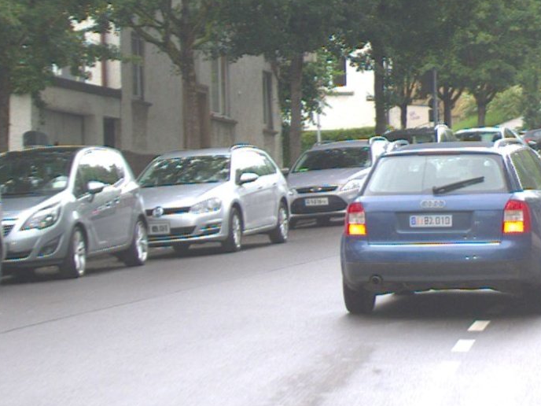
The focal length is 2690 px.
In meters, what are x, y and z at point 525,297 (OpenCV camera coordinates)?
(2.06, 0.75, 21.75)

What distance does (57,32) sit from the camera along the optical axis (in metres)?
40.0

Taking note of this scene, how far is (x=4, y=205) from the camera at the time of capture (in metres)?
29.1

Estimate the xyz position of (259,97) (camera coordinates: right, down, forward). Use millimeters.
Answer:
(-247, -2412, 62464)

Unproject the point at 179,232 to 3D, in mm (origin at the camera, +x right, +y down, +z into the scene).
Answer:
(-1242, 399, 36926)

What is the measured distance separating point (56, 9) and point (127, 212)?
5.76m

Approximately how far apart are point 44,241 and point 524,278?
11.3m

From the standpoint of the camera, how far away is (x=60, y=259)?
1249 inches

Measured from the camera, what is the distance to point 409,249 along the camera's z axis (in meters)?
21.2

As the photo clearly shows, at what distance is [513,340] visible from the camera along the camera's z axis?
19451mm

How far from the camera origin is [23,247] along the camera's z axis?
97.5 feet

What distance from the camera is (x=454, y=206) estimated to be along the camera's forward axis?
832 inches

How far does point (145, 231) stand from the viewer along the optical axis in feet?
111

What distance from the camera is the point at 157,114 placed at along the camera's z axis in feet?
180
